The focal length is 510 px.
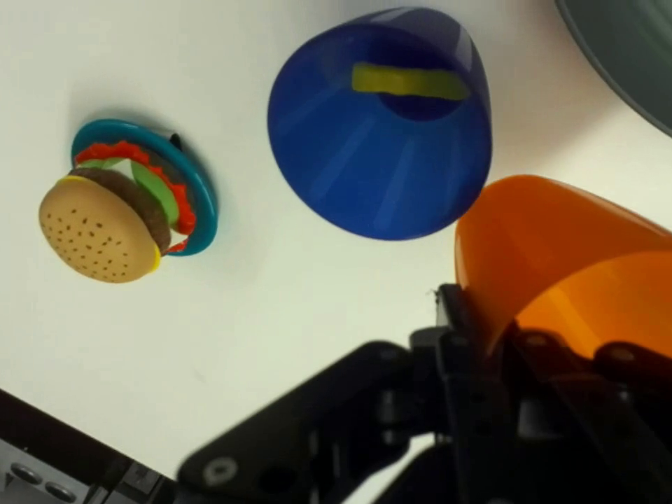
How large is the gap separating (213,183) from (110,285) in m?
0.17

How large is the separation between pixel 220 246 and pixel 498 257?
0.776ft

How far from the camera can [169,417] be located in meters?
0.54

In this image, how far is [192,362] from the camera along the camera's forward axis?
1.502ft

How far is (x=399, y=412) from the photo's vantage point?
12.1cm

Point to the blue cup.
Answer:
[379, 148]

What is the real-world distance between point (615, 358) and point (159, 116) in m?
0.27

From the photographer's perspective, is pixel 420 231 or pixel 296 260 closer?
pixel 420 231

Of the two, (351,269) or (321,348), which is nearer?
(351,269)

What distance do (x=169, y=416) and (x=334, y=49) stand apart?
18.98 inches

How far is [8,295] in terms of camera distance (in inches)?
19.18

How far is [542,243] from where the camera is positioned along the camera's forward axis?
5.41 inches

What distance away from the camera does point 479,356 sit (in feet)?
0.39

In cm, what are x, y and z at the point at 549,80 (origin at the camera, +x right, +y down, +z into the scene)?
(9.1, -7.3, 21.4)

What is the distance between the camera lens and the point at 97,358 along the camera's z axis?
1.666ft

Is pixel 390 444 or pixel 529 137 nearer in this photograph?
pixel 390 444

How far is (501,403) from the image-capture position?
0.310 ft

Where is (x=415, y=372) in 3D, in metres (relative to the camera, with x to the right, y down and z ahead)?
(0.019, 0.029, 0.122)
